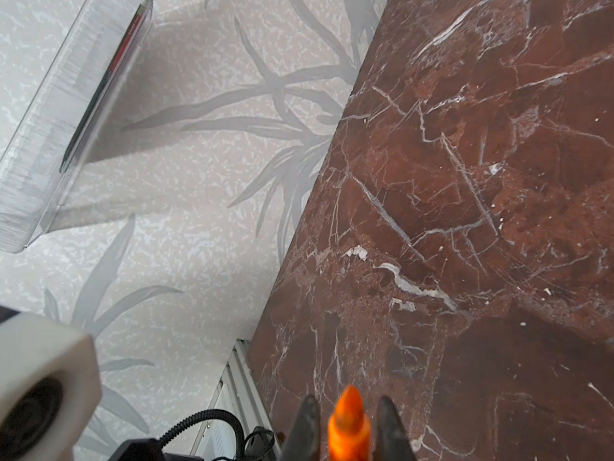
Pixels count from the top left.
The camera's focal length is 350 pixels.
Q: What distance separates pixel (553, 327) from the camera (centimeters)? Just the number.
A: 20.5
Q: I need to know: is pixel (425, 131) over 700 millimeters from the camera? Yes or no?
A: no
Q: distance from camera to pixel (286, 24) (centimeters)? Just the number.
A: 62.2
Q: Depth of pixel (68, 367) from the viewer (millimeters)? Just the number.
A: 105
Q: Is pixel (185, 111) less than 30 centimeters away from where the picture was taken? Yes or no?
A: no
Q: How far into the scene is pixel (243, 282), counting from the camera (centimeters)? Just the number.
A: 67.9
